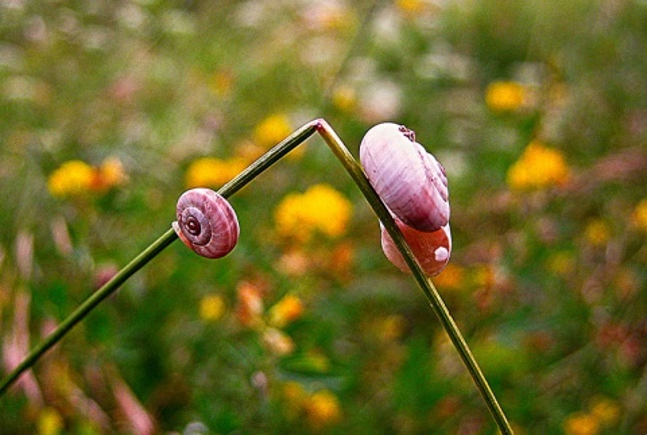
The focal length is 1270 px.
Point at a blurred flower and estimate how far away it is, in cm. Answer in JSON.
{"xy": [313, 213], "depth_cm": 30.3}
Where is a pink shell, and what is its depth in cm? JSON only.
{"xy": [406, 177], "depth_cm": 15.9}
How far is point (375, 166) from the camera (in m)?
0.161
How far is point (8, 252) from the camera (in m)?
0.302
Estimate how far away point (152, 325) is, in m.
0.276
